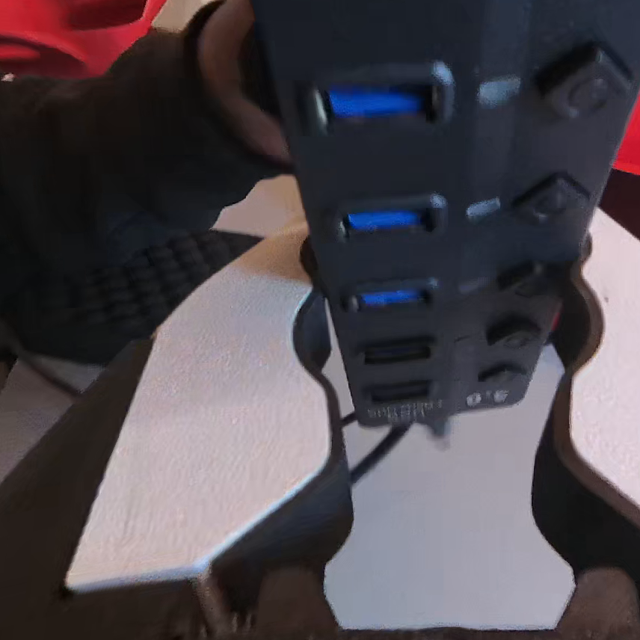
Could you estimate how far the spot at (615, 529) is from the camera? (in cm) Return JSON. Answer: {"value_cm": 6.4}
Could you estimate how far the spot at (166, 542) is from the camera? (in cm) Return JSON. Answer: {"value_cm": 7.2}
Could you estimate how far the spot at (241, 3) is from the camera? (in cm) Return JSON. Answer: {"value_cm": 19.9}
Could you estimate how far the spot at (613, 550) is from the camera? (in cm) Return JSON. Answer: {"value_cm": 6.5}
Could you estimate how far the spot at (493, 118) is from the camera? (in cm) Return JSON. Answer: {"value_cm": 7.2}
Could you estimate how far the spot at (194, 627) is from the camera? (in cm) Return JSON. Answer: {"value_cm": 6.9}
